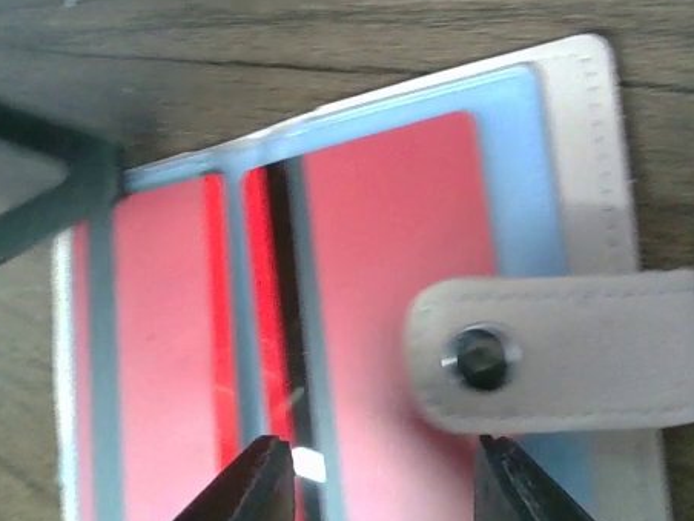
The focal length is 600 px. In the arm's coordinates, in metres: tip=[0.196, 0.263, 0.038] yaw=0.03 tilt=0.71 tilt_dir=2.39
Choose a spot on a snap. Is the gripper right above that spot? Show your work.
Snap: pixel (562, 349)
Spot straight below the gripper: (432, 448)
Gap right in the image ≈ 0.026 m
Gap up in the image ≈ 0.020 m
Image right, in the arm's axes = (cos(yaw), sin(yaw)) = (cos(0.03), sin(0.03)) = (1.000, 0.030)
Image up, in the arm's axes = (-sin(yaw), cos(yaw)) = (-0.030, 1.000)
Move = gap right × image right + gap up × image up = 0.026 × (1.000, 0.030) + 0.020 × (-0.030, 1.000) = (0.025, 0.021) m
Goal = tip + move = (0.196, 0.263) + (0.025, 0.021) = (0.221, 0.284) m
Length of the move = √(0.025² + 0.021²) = 0.033 m
Lined up (within 0.02 m)? 0.033 ≥ 0.02, so no
